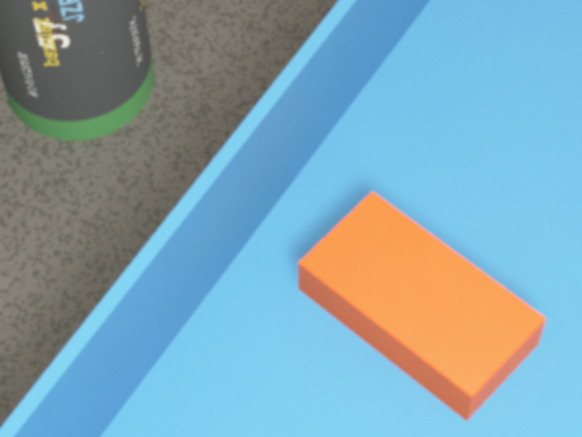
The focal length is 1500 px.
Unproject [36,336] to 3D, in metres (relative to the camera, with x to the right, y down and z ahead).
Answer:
(-0.106, 0.049, 0.622)

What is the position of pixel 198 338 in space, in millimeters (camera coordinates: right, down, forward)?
(-38, 49, 618)

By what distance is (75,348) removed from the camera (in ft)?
1.76

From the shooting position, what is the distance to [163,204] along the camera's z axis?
65.6 cm

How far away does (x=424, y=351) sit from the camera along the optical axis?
0.59m

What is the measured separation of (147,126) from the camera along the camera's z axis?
2.224 ft

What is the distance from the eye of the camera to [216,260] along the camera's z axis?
24.30 inches

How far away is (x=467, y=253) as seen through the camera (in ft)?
2.09

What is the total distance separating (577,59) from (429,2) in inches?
2.89

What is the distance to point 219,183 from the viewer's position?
579 millimetres

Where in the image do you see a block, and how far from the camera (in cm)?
[419, 304], 59.9 cm

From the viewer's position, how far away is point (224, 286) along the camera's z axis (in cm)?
63.1
